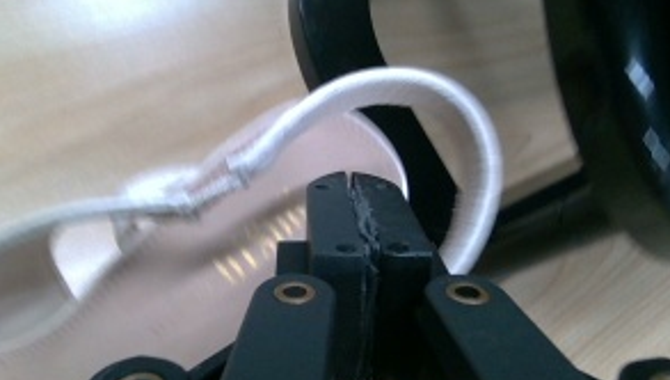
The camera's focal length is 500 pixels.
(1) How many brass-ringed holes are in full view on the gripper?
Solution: Two
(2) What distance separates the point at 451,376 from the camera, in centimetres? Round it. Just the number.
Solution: 7
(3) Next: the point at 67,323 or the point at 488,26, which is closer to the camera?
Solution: point at 67,323
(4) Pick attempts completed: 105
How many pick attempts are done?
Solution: 105 pick attempts have been completed.
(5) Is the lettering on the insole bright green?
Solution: No, it's gold
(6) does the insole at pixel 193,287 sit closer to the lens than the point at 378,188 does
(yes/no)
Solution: no
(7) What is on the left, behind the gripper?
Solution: A pale pink sandal
